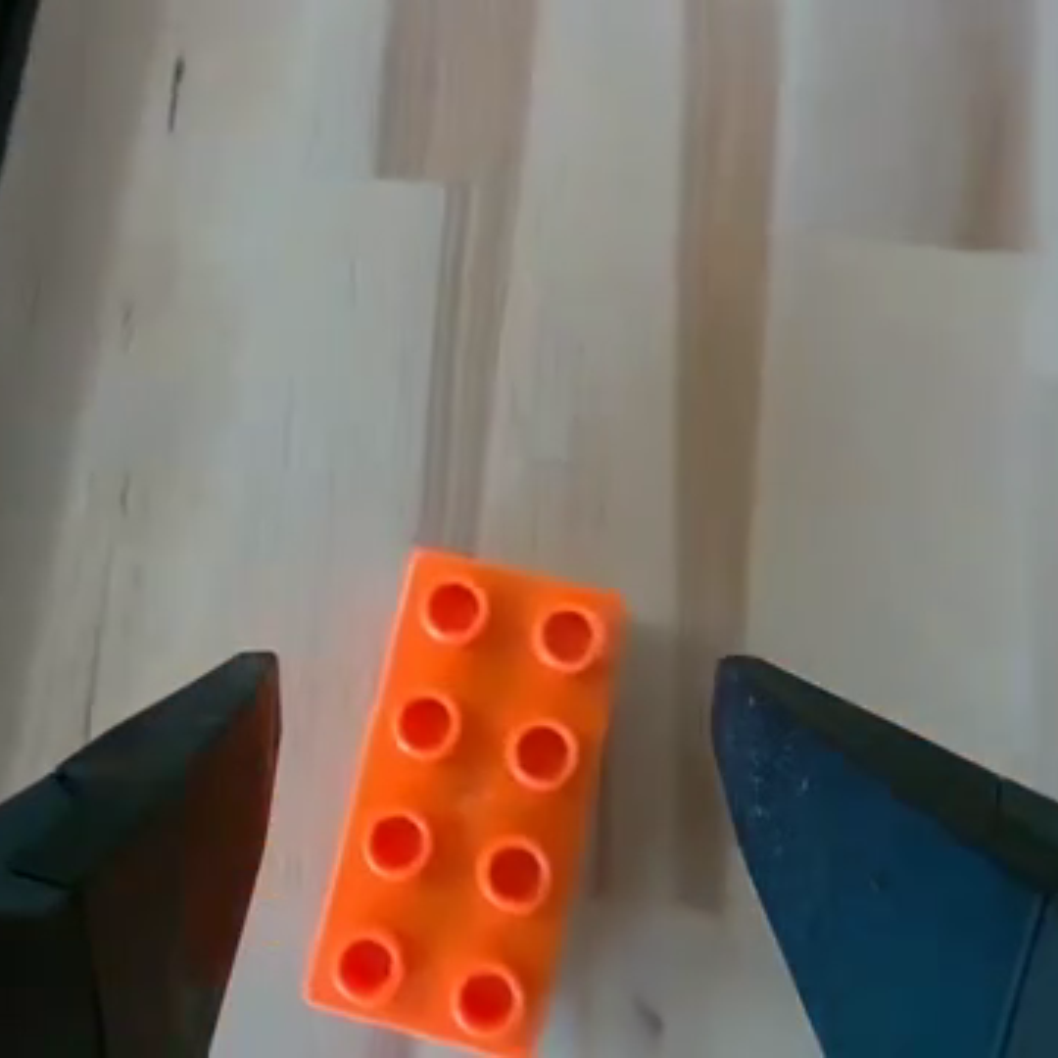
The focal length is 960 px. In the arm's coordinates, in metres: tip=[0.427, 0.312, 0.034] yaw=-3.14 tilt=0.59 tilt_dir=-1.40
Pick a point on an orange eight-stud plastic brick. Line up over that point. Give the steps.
Orange eight-stud plastic brick: at (465, 794)
Where the gripper would land: (517, 711)
Gap right in the picture ~ -0.007 m
Gap up in the picture ~ -0.011 m
Picture right, in the arm's axes = (cos(yaw), sin(yaw)) = (cos(-3.14), sin(-3.14)) = (-1.000, -0.002)
Picture up, in the arm's axes = (-sin(yaw), cos(yaw)) = (0.002, -1.000)
Move = gap right * picture right + gap up * picture up = -0.007 * (-1.000, -0.002) + (-0.011) * (0.002, -1.000) = (0.007, 0.011) m
Goal = tip + move = (0.427, 0.312) + (0.007, 0.011) = (0.434, 0.323) m
Length of the move = sqrt(0.007**2 + 0.011**2) = 0.013 m
Lined up before the move (within 0.02 m)? 0.013 < 0.02, so yes
